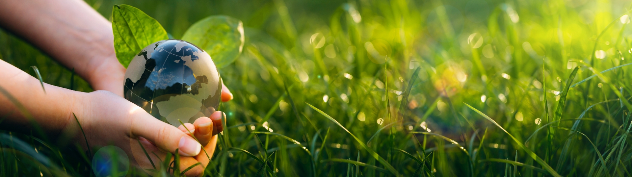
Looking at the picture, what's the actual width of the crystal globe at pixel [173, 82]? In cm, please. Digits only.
8.0

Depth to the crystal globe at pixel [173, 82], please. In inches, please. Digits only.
13.8

